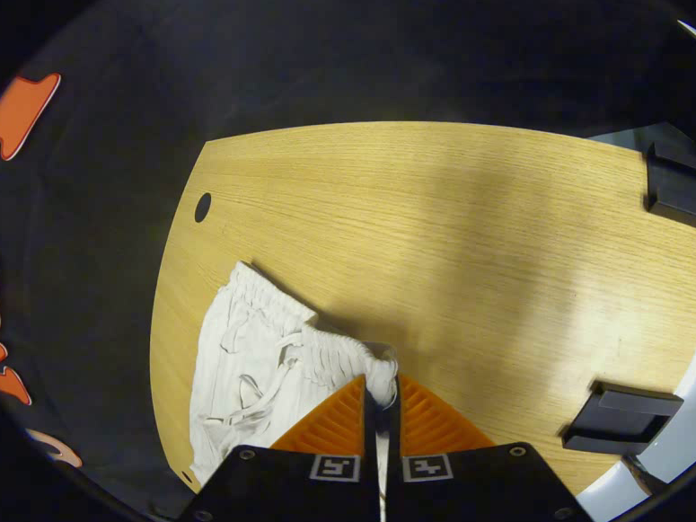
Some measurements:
The real-world distance between the wooden table @ (483,222) and the trousers @ (249,355) is approximately 10.9 inches.
Taking depth into account, point (267,335) and point (352,235) are 5.6 inches apart.
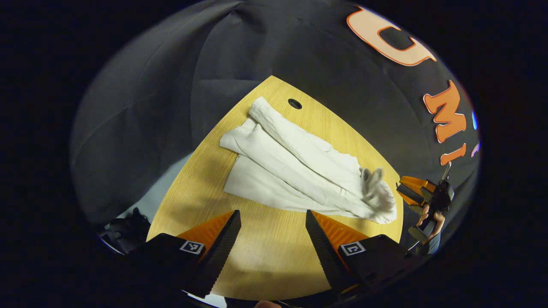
The real-world distance between point (291,96) and point (366,220) is approximately 22.1 inches.
Taking depth into account, point (178,202) and point (236,201) are 3.9 inches apart.
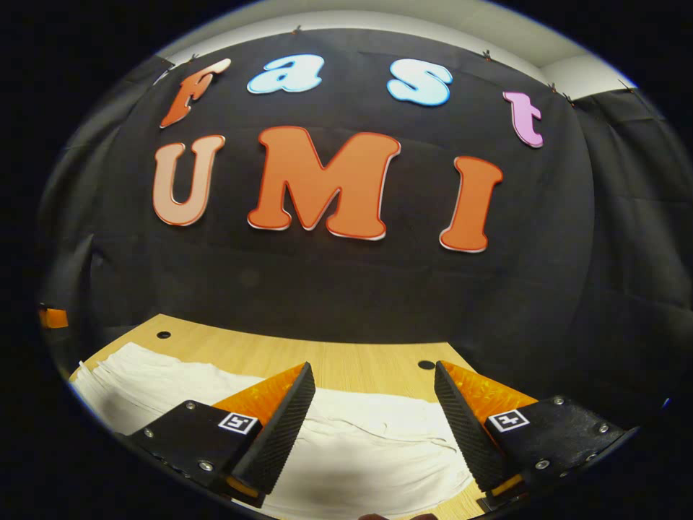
The real-world distance between point (319,105) and point (284,282) is approximately 20.9 inches.
Taking depth into account, point (394,358) and point (462,348) are 11.2 inches apart.
